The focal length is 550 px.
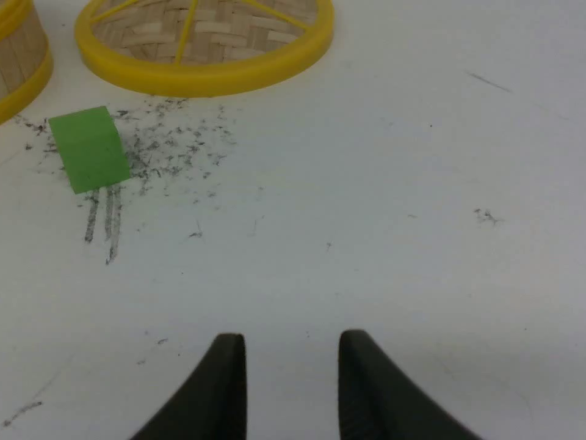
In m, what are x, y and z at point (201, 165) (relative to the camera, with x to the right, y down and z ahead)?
(-0.058, -0.035, 0.348)

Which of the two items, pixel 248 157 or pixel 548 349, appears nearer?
pixel 548 349

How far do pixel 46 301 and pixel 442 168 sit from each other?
236 mm

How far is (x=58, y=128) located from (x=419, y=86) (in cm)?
25.4

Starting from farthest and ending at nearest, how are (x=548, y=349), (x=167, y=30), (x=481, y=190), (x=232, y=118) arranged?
1. (x=167, y=30)
2. (x=232, y=118)
3. (x=481, y=190)
4. (x=548, y=349)

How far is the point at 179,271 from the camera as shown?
28.2 cm

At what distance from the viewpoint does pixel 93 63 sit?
427 millimetres

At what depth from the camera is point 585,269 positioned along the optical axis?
0.28 metres

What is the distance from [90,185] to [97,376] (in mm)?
132

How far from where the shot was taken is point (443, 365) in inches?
9.54

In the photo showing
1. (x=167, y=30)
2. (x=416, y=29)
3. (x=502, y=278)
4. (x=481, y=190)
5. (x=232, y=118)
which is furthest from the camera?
(x=416, y=29)

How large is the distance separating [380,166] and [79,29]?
284 mm

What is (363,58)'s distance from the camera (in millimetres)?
451

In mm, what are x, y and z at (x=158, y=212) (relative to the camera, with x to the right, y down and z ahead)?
(-77, -4, 314)

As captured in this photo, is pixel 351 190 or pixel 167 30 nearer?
pixel 351 190

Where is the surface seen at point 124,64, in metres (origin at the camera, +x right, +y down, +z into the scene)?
(-0.125, -0.116, 0.410)

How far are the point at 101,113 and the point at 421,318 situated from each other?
0.709 ft

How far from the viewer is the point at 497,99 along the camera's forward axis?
15.86 inches

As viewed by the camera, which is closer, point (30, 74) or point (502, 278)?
point (502, 278)

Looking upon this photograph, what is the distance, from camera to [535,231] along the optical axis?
0.30m

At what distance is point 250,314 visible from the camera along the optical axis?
0.26m

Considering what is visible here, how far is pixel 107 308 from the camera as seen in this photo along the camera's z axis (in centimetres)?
26.4

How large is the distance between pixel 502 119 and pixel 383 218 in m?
0.13
